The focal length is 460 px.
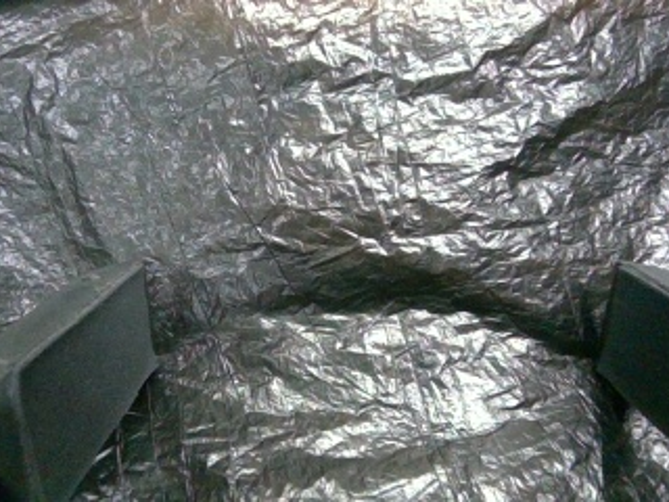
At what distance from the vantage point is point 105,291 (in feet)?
0.235

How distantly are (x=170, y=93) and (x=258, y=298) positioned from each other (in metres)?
0.066

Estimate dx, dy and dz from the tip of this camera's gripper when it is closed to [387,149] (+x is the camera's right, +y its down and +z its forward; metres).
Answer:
(0.005, -0.032, 0.004)

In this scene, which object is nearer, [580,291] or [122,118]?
[580,291]

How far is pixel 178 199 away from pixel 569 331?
0.094 metres

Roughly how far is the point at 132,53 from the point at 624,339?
0.461 feet

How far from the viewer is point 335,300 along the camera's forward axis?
106mm

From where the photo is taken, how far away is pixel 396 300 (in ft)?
0.347

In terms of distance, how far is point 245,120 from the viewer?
0.123m

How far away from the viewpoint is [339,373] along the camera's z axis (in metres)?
0.098

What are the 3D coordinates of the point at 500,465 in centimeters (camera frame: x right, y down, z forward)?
(3.4, 4.4, 9.3)

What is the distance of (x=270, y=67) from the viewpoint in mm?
126

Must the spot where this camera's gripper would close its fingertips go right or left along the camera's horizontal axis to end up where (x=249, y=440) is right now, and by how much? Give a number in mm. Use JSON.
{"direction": "left", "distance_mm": 27}

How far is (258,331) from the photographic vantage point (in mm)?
104

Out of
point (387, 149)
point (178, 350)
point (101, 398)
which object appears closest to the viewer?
point (101, 398)

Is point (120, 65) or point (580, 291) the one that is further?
point (120, 65)

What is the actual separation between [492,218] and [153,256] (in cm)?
8.1

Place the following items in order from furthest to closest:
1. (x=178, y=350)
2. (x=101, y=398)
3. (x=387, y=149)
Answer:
(x=387, y=149)
(x=178, y=350)
(x=101, y=398)

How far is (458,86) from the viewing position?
0.124m

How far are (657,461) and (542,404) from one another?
0.022 meters

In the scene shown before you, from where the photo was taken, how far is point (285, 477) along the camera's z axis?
3.70 inches

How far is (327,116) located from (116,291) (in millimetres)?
73

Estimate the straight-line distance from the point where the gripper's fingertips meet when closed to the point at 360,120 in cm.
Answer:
4.2

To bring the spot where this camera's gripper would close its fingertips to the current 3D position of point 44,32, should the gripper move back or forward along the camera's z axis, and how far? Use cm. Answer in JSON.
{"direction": "forward", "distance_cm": 2.2}

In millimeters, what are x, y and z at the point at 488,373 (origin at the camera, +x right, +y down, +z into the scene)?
(33, 27, 99)

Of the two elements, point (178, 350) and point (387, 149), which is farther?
point (387, 149)

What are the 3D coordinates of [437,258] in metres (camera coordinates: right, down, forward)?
(0.023, 0.002, 0.103)
